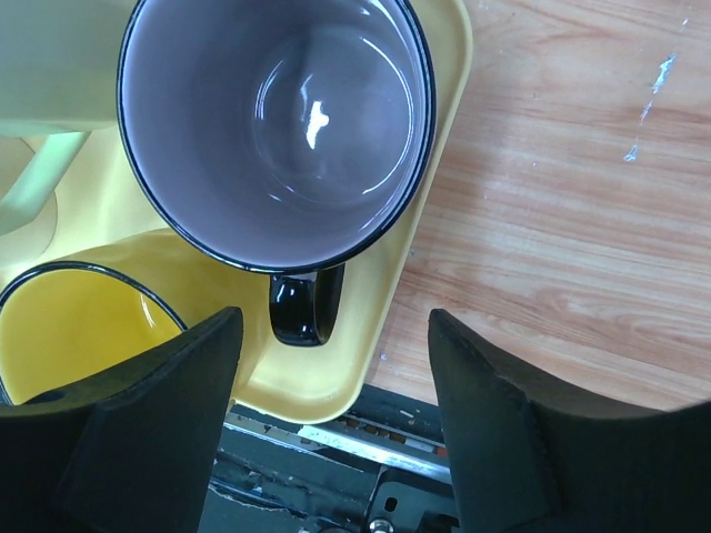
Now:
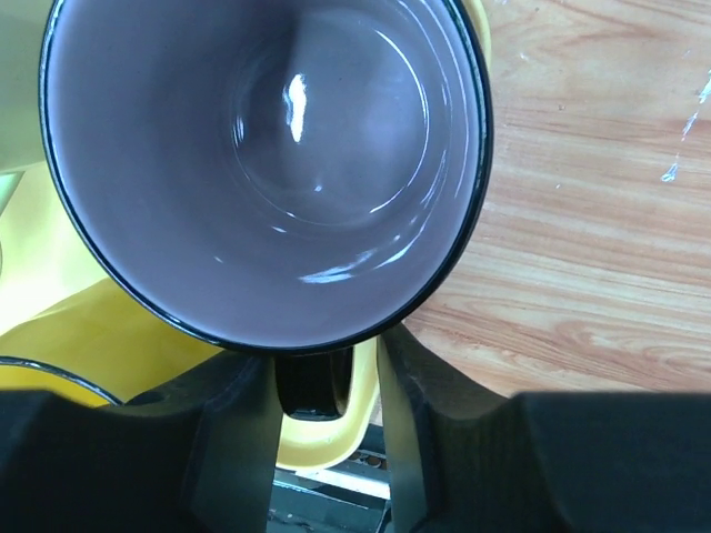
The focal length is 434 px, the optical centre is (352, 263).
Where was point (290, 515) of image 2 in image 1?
[291, 478]
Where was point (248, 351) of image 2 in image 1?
on the gripper
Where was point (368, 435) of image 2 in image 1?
[365, 398]
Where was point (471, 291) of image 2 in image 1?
[459, 258]
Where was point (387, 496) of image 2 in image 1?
[384, 461]
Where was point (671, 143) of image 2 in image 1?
[631, 127]
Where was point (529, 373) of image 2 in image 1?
[512, 338]
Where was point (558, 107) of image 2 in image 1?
[532, 95]
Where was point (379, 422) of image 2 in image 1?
[376, 383]
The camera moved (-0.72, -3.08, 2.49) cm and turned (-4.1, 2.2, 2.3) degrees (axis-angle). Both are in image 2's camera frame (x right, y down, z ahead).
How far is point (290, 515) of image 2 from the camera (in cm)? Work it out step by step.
Same point in image 1: (291, 478)
Lens distortion: small
Corrected for the turn = (291, 478) rotated by (4.1, -2.2, -2.3) degrees = (284, 444)
Shift in y = 444 − 515 = -71 px
Pixels from centre = 444 − 263 = 181 px
Depth = (focal length × move down − pixels from centre × move ahead) / shift = (434 × (-3.08) − 181 × 2.49) / (-71) = (-1336.72 − 450.69) / (-71) = -1787.41 / (-71) = 25.2 cm
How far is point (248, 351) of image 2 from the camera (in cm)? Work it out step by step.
Same point in image 1: it moves with the camera, so can't triangulate
Estimated depth ≈ 9.3 cm
